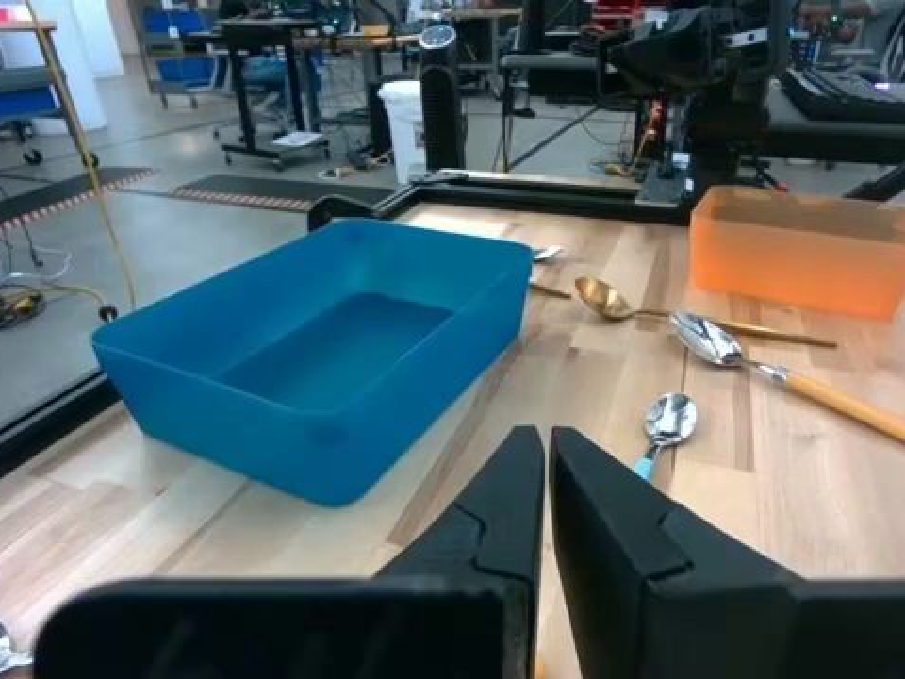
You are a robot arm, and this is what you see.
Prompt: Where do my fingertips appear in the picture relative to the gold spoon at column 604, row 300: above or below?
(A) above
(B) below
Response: (B)

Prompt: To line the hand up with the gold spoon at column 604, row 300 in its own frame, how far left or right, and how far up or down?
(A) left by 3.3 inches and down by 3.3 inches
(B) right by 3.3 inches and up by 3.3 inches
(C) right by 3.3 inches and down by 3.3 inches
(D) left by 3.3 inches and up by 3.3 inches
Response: (C)

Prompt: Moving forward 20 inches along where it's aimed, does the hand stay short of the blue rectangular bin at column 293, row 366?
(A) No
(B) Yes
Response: (A)

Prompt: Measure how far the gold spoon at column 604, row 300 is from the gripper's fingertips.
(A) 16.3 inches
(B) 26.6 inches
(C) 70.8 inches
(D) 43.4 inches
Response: (A)

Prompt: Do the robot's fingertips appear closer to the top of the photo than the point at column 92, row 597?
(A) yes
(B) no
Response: (A)

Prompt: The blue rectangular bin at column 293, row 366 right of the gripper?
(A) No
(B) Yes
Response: (A)

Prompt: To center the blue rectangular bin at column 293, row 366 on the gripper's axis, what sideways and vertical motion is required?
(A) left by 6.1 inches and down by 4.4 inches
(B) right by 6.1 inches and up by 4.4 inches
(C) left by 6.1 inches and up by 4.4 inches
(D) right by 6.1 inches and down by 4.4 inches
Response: (A)

